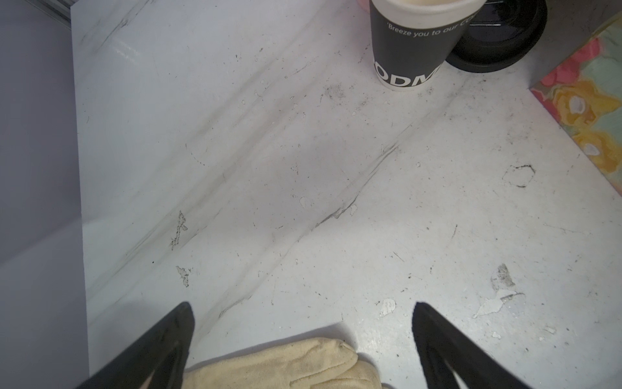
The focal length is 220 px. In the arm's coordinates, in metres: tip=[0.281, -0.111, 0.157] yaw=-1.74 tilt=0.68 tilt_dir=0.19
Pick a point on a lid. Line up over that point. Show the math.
Lid: at (504, 31)
Spot straight below the gripper: (339, 266)
Gap right in the image ≈ 0.158 m
Gap up in the image ≈ 0.200 m
Image right, in the arm's axes = (cos(yaw), sin(yaw)) = (cos(-1.74), sin(-1.74)) = (-0.168, -0.986)
Image up, in the arm's axes = (-sin(yaw), cos(yaw)) = (0.986, -0.168)
Move = gap right * image right + gap up * image up = 0.158 * (-0.168, -0.986) + 0.200 * (0.986, -0.168) = (0.171, -0.189) m
New position = tip + move = (0.281, -0.111) + (0.171, -0.189) = (0.452, -0.300) m
Distance to move = sqrt(0.171^2 + (-0.189)^2) = 0.255 m
Lined up already (within 0.02 m)? 0.255 >= 0.02, so no
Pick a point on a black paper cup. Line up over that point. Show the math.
Black paper cup: at (418, 29)
Spot straight below the gripper: (339, 266)
Gap right in the image ≈ 0.066 m
Gap up in the image ≈ 0.154 m
Image right, in the arm's axes = (cos(yaw), sin(yaw)) = (cos(-1.74), sin(-1.74)) = (-0.168, -0.986)
Image up, in the arm's axes = (-sin(yaw), cos(yaw)) = (0.986, -0.168)
Move = gap right * image right + gap up * image up = 0.066 * (-0.168, -0.986) + 0.154 * (0.986, -0.168) = (0.141, -0.091) m
New position = tip + move = (0.281, -0.111) + (0.141, -0.091) = (0.422, -0.202) m
Distance to move = sqrt(0.141^2 + (-0.091)^2) = 0.168 m
Lined up already (within 0.02 m)? 0.168 >= 0.02, so no
